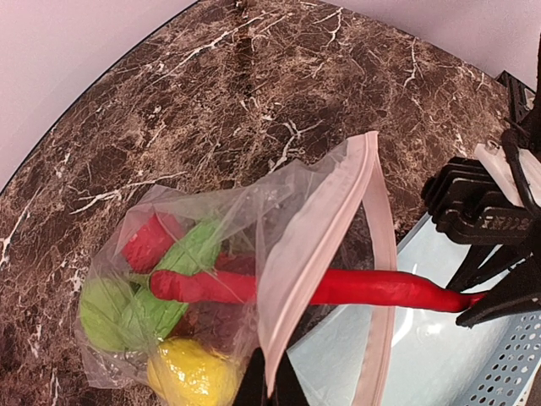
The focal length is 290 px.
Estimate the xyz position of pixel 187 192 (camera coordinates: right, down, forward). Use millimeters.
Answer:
(-90, -14, 336)

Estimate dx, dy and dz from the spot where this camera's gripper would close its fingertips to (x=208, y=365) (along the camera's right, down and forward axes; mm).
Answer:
(-43, 64, 95)

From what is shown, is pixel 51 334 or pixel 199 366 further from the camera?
pixel 51 334

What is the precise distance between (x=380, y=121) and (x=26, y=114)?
565 mm

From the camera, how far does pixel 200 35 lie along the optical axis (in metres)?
0.477

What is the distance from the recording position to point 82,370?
247 mm

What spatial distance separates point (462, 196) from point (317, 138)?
0.288 metres

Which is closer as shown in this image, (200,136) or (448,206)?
(448,206)

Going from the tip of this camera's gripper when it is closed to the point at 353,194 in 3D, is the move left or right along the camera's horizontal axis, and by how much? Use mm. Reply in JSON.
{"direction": "right", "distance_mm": 32}

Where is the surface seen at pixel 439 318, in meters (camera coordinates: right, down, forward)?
(0.197, 0.127, 0.266)

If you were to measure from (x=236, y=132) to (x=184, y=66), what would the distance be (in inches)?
7.01

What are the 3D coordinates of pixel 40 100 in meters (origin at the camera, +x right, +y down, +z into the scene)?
(-0.377, -0.176, 0.367)

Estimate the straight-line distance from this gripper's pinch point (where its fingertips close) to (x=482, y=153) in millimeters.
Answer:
116

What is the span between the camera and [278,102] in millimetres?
395

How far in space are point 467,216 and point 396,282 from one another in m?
0.072

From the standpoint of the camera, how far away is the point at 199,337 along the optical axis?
205 mm

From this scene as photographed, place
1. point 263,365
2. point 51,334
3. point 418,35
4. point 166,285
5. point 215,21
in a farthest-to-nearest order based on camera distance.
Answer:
point 418,35, point 215,21, point 51,334, point 166,285, point 263,365

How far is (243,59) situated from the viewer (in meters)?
0.439

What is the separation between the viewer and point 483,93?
1.384 ft

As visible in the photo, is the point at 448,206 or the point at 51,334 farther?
the point at 51,334

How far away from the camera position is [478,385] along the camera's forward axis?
0.706ft

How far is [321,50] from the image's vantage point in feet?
1.478

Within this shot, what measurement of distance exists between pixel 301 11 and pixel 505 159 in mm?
570

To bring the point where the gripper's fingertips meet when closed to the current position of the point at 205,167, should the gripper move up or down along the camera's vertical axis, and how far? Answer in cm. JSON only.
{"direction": "up", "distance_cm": 9.9}

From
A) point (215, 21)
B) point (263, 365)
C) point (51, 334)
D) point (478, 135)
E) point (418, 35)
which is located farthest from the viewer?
point (418, 35)

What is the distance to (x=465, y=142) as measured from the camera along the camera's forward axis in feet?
1.214

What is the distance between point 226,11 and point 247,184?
16.81 inches
